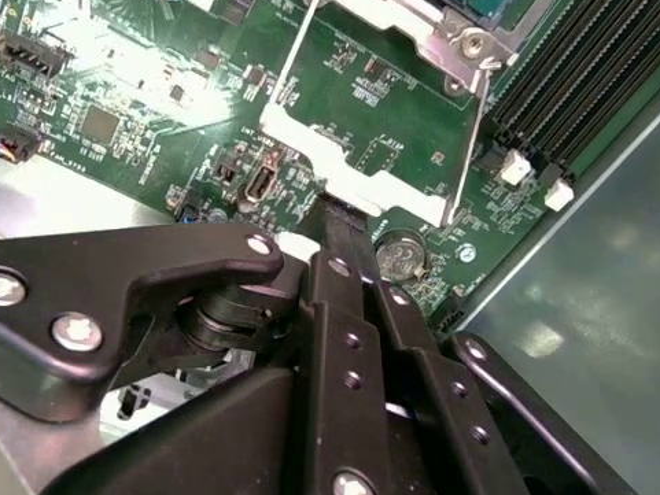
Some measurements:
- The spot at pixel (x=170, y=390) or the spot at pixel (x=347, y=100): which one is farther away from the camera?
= spot at pixel (x=347, y=100)
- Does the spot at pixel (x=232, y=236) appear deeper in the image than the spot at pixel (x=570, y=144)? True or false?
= false
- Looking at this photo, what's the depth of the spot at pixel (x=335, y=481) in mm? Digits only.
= 63
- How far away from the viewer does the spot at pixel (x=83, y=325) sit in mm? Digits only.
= 70
